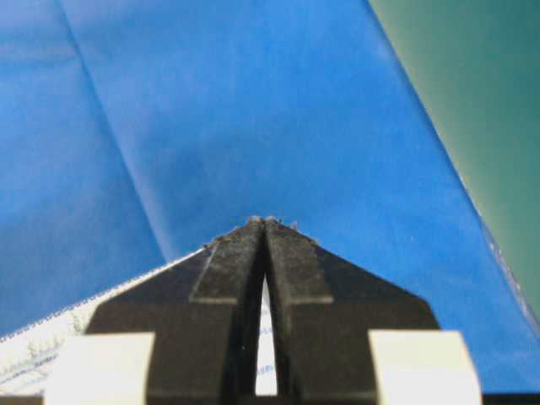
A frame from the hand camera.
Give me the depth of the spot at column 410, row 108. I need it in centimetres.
31.7 cm.
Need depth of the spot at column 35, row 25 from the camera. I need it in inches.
12.2 in.
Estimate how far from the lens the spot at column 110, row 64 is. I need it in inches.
12.1 in.
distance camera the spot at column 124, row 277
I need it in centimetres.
27.7 cm.
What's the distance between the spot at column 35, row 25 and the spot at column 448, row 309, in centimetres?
27.6 cm.
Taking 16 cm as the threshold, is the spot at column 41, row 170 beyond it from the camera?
Yes.
